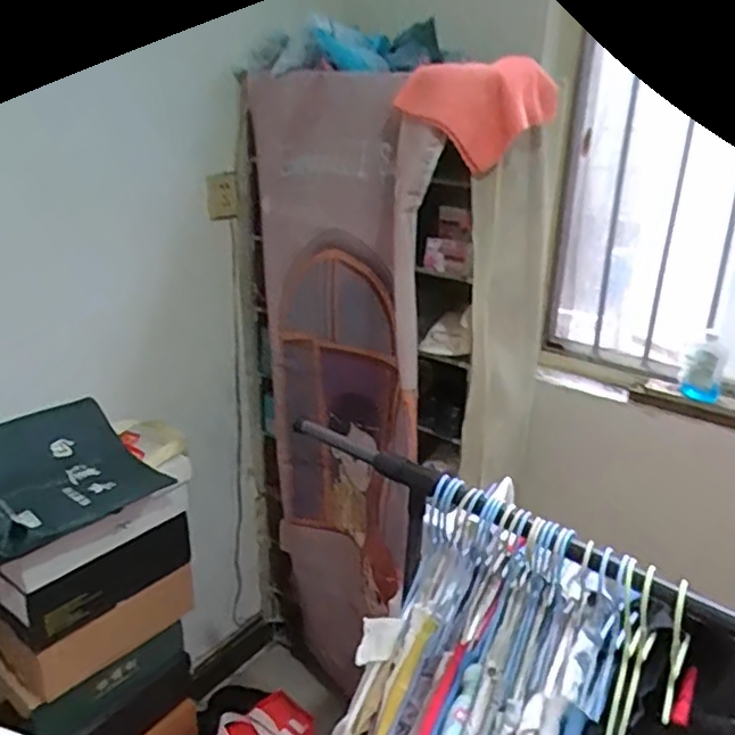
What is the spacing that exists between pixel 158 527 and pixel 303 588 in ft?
2.70

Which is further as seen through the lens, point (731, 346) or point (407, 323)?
point (731, 346)

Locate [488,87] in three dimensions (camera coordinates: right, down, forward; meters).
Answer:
(0.206, -0.478, 1.143)

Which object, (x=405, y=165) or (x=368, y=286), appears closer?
(x=405, y=165)

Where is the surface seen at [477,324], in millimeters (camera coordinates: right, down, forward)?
(213, -83, 1300)

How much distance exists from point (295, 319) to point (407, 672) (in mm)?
943

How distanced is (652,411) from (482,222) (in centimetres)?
61.9

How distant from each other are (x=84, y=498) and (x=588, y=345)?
1187 millimetres

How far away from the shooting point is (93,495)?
1173 millimetres

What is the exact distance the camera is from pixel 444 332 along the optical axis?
1465 millimetres

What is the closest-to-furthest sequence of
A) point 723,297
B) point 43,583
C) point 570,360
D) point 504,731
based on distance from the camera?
1. point 504,731
2. point 43,583
3. point 723,297
4. point 570,360

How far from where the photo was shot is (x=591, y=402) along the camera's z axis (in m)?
1.52

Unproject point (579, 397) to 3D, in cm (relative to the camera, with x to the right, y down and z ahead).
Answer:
(47.7, 6.8, 150.9)

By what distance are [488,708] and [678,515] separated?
1119 millimetres

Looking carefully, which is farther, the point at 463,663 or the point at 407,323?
the point at 407,323

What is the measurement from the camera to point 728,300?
56.38 inches

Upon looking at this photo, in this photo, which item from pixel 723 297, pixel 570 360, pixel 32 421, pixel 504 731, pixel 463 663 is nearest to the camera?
pixel 504 731

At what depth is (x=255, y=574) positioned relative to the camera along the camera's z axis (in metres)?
1.96

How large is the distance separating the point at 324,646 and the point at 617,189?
154.5 centimetres

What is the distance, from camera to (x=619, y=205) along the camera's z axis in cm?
154.5

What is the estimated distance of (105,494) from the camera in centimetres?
117.9

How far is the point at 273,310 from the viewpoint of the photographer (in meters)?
1.65

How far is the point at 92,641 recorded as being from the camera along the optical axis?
1.23 meters
